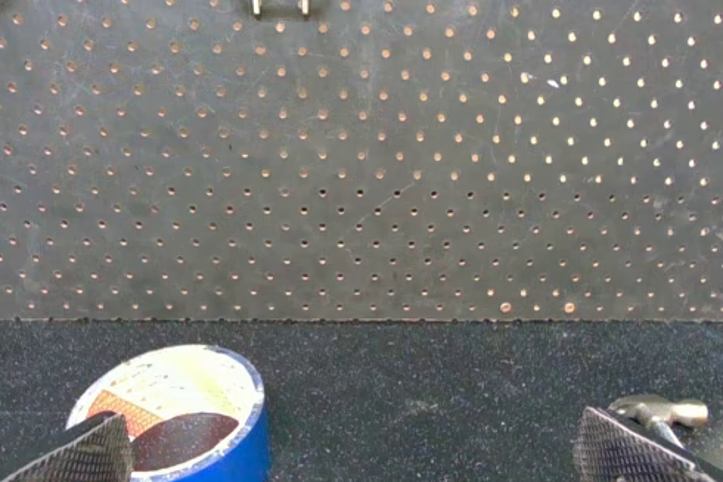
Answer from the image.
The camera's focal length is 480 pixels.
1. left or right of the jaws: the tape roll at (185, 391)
That's left.
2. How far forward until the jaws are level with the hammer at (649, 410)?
Roughly 14.2 centimetres.
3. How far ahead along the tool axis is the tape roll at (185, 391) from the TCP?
Roughly 14.0 centimetres ahead of the tips.
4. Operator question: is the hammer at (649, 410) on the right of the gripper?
yes
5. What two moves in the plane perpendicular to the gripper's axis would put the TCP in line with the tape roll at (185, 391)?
Shift 10.2 centimetres left and 12.3 centimetres down.
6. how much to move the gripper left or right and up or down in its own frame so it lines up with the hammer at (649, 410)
Go 17.3 centimetres right and 13.5 centimetres down.
